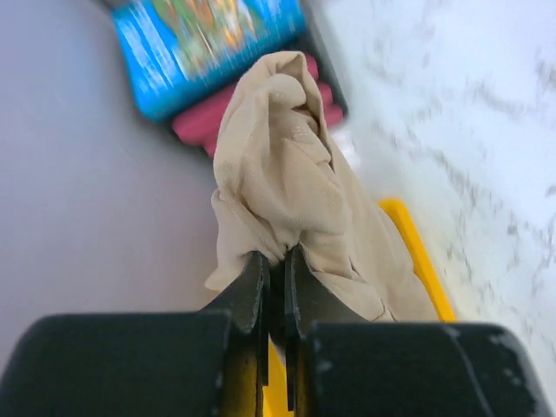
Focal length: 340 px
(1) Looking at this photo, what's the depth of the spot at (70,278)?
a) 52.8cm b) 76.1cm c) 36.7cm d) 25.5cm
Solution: d
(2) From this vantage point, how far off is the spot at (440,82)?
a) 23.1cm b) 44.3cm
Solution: b
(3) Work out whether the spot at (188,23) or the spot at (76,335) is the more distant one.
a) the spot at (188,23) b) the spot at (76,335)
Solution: a
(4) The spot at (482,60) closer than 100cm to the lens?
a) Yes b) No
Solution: a
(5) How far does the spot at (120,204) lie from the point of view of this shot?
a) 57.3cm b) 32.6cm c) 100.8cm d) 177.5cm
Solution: b
